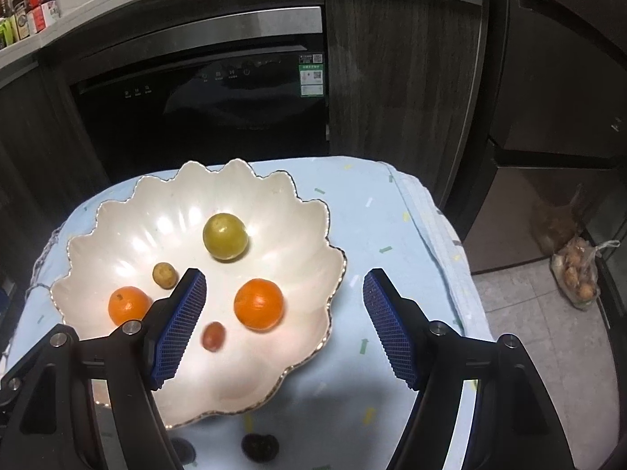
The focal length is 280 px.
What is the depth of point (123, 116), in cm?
53.1
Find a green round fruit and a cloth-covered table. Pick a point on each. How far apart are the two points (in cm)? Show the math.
Green round fruit: pixel (226, 236), depth ≈ 26.5 cm
Cloth-covered table: pixel (393, 211), depth ≈ 31.4 cm
Offset across the image ≈ 18.9 cm
Depth offset = 31.4 - 26.5 = 4.9 cm
Distance = sqrt(offset across the image^2 + depth offset^2) = sqrt(18.9^2 + 4.9^2) = 19.5 cm
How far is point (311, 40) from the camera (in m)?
0.42
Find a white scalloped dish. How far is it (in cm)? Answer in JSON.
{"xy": [137, 224], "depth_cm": 29.8}
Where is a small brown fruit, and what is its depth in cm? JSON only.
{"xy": [165, 275], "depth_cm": 25.1}
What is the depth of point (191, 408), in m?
0.15
